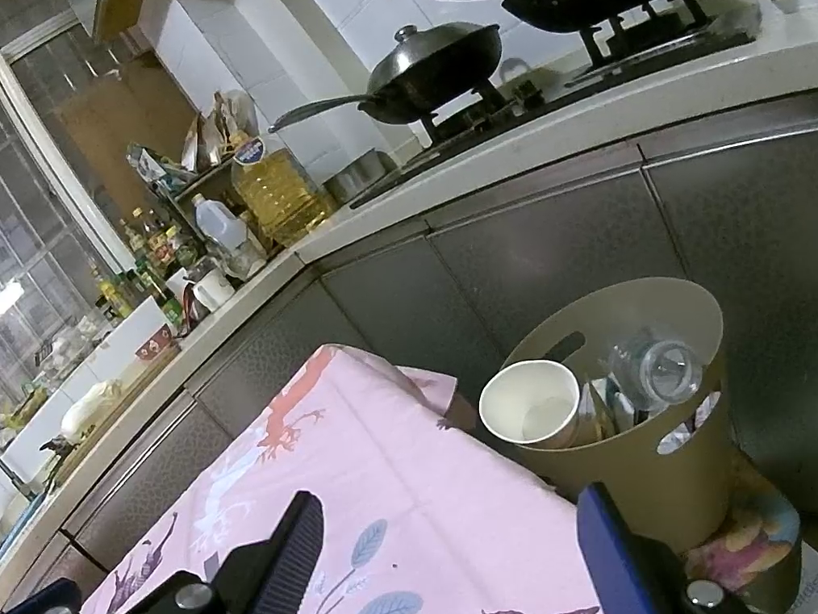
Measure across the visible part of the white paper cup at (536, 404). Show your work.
Real size ≈ 7.9 cm
Endpoints: (479, 404), (582, 404)
Apparent size = 582 − 479 = 103 px
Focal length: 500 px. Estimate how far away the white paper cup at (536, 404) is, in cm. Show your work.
Depth = focal length × real size ÷ apparent size = 500 × 7.9 ÷ 103 = 38.3 cm
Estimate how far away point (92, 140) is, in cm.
115.2
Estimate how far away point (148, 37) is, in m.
1.139
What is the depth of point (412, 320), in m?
0.934
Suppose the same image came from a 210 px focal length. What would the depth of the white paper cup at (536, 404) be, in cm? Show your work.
Depth = focal length × real size ÷ apparent size = 210 × 7.9 ÷ 103 = 16.1 cm
